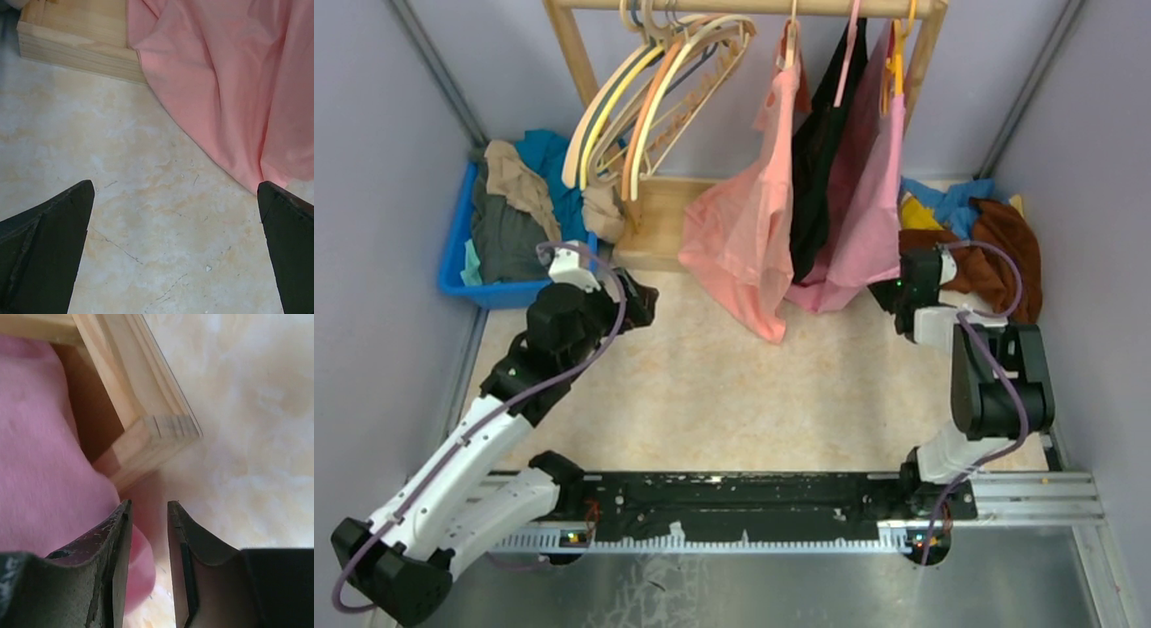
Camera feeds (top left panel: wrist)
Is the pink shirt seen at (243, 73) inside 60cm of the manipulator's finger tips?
yes

